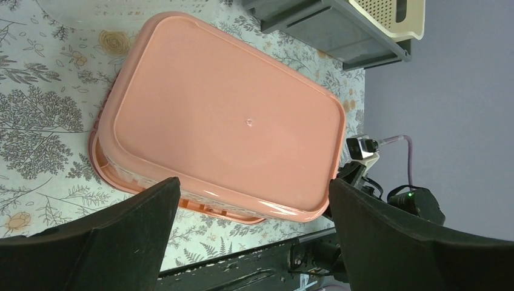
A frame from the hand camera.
Could you estimate how far the floral cloth seen at (61, 62) is from the camera? Round it. 32 cm.
Guess how far the container seen at (216, 119) is from the lens. Round it. It's 23 cm away.
need to line the fingers up with the container seen at (216, 119), which way, left or right? Left, as far as I can tell.
So is the floral cloth seen at (61, 62) left of the fingers, or right of them? My answer: left.
